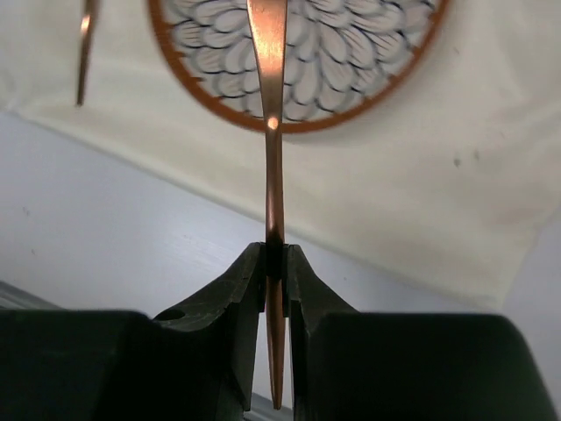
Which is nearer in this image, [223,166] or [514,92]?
[514,92]

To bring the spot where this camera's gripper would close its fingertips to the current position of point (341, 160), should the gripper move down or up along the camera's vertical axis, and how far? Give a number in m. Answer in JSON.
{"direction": "up", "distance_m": 0.055}

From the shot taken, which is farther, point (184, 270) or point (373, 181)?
point (184, 270)

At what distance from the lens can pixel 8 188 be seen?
1.079 feet

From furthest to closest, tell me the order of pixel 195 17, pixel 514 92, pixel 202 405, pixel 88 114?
1. pixel 88 114
2. pixel 195 17
3. pixel 514 92
4. pixel 202 405

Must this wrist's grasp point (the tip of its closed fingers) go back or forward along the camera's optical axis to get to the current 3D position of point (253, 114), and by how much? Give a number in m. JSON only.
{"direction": "forward", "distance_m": 0.096}

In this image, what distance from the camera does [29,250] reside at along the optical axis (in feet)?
1.104

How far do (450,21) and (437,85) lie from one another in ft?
0.139

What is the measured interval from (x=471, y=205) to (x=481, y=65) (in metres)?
0.098

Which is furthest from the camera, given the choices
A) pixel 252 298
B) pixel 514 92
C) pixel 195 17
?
pixel 195 17

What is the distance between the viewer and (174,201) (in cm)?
29.8

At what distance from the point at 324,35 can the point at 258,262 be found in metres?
0.191

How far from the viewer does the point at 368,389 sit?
2.9 centimetres

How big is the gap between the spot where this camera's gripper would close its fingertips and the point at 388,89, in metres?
0.137

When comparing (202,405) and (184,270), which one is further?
(184,270)

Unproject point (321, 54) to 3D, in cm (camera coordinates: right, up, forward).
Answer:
(2.4, 11.1, 24.9)

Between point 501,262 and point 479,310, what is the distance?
0.042 metres

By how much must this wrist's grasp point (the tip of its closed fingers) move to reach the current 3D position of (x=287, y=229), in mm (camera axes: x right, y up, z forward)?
(5, 2, 133)

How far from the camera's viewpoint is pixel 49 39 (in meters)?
0.294

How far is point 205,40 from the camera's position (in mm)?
257

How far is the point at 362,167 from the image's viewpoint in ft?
0.862

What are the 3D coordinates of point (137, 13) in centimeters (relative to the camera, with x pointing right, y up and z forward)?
(-12.2, 15.7, 27.5)

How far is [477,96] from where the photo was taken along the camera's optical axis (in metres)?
0.239

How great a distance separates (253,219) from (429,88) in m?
0.166

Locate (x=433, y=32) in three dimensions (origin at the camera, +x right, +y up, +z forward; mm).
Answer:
(89, 108, 209)

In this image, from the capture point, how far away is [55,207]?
0.322 m

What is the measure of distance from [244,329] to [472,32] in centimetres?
24.8
